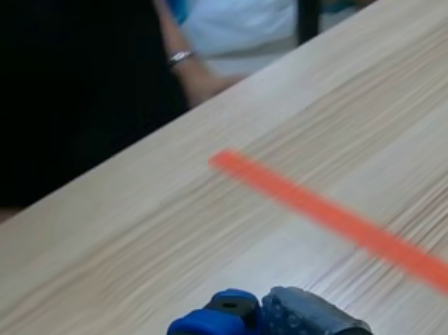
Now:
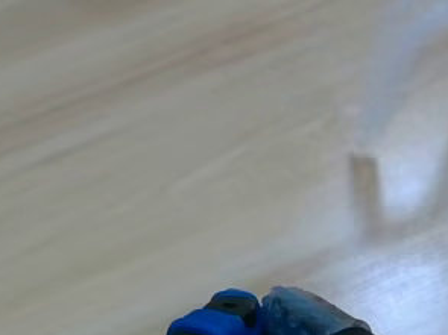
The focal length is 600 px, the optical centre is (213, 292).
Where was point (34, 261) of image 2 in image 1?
out of view
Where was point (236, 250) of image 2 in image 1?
out of view
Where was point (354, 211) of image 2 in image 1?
out of view
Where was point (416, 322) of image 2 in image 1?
out of view
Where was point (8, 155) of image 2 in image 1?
out of view
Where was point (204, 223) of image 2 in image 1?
out of view
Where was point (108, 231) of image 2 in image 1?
out of view
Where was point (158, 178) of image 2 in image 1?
out of view
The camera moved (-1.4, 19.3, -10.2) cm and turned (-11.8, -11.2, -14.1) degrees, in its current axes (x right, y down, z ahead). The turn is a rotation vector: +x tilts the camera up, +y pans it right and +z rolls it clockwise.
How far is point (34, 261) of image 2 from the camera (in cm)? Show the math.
Match in image 1: out of view, so can't triangulate
Depth ≈ 31.2 cm
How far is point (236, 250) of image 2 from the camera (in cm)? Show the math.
Match in image 1: out of view, so can't triangulate
Depth ≈ 29.6 cm
